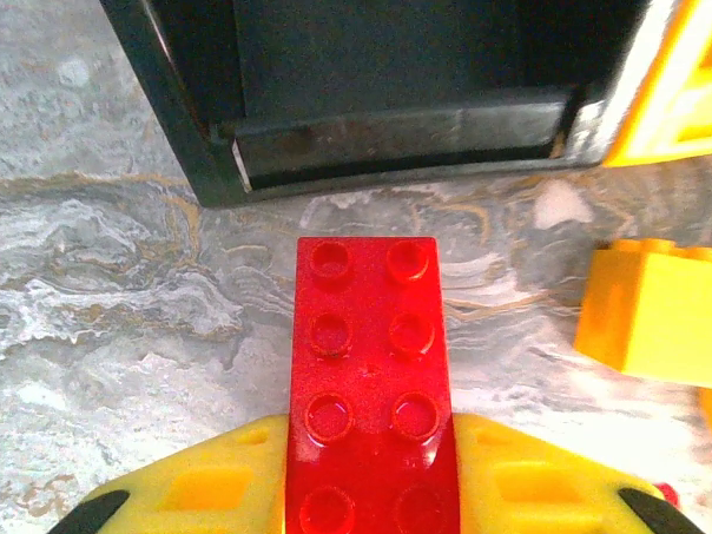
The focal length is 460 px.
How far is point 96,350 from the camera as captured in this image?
6.58 inches

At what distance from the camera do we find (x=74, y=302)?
0.166m

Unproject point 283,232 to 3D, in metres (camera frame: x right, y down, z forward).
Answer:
(-0.026, -0.012, 0.166)

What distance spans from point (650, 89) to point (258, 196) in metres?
0.108

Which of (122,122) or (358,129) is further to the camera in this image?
(122,122)

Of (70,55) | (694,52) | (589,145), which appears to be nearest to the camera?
(694,52)

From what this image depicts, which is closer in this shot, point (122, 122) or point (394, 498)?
point (394, 498)

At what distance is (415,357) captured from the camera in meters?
0.083

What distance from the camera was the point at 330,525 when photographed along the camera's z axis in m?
0.074

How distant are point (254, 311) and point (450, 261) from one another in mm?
74

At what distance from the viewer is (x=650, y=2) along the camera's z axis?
0.099 meters

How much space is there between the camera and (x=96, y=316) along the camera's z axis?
0.546ft

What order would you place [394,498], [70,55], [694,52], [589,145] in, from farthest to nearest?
[70,55]
[589,145]
[694,52]
[394,498]

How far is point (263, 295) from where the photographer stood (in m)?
0.167

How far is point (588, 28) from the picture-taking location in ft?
0.389

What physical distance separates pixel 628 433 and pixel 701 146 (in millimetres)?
106

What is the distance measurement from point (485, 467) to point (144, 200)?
0.476 ft

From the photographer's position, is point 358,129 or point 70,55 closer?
point 358,129

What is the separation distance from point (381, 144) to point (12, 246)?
0.449 ft

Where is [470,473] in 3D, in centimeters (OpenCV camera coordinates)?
(1.7, 3.0, 6.7)

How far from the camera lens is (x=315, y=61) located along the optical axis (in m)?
0.159

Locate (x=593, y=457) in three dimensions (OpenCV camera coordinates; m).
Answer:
(0.091, 0.073, 0.173)

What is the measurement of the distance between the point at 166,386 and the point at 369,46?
140 mm
